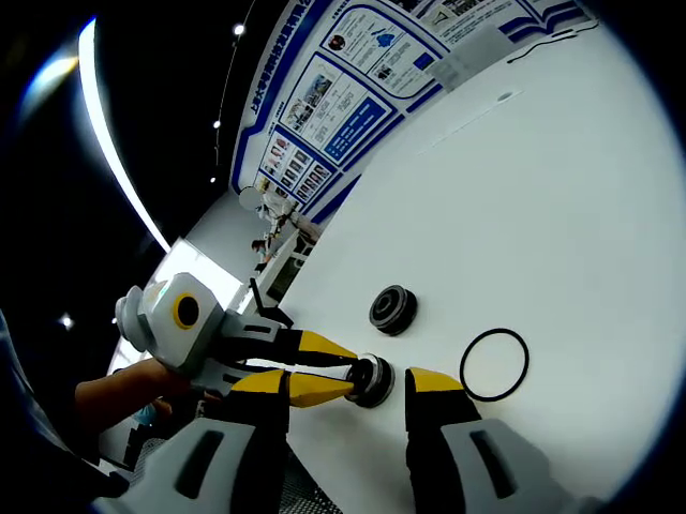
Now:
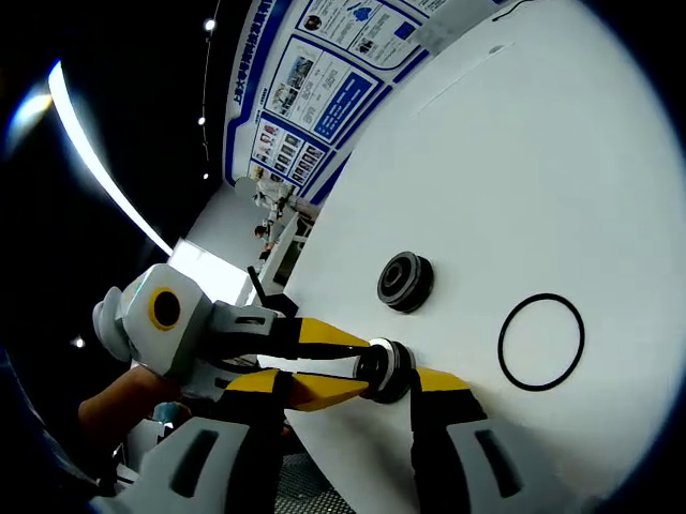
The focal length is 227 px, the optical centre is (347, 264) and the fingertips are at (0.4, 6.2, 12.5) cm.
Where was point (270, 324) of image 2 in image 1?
[275, 333]
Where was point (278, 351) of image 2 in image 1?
[279, 357]
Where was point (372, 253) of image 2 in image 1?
[364, 280]
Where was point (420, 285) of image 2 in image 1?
[405, 314]
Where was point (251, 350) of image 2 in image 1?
[256, 354]
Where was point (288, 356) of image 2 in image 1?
[288, 362]
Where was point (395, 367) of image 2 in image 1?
[378, 377]
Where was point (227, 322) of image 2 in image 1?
[237, 329]
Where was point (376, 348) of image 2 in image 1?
[364, 361]
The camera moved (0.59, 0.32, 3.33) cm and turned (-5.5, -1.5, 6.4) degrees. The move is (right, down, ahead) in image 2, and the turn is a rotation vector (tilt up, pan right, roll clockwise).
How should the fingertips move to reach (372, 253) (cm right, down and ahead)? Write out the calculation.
Same point in image 1: (364, 280)
Lens distortion: small
With the camera's turn undone = (364, 280) rotated by (5.5, 1.5, -6.4) degrees = (370, 256)
Disparity in y = 256 − 253 = 3 px, too small to triangulate
Depth ≈ 25.8 cm
Right of the camera = (x − centre x) × depth ÷ focal length = (372 − 347) × 25.8 ÷ 227 = 2.8 cm
Down from the camera = (y − centre y) × depth ÷ focal length = (253 − 264) × 25.8 ÷ 227 = -1.3 cm
Offset = (right, down, depth) − fingertips = (2.8, -1.3, 25.8) − (0.4, 6.2, 12.5) = (2.4, -7.5, 13.3) cm
Between the fingers? no
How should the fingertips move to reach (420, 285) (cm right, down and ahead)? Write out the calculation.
Same point in image 1: (405, 314)
Lens distortion: small
With the camera's turn undone = (405, 314) rotated by (5.5, 1.5, -6.4) degrees = (414, 285)
Disparity in x = 414 − 420 = -6 px, too small to triangulate
Depth ≈ 14.3 cm
Right of the camera ≈ 4.8 cm
Down from the camera ≈ 1.3 cm
Offset = (right, down, depth) − fingertips = (4.8, 1.3, 14.3) − (0.4, 6.2, 12.5) = (4.4, -4.9, 1.8) cm
Between the fingers? no
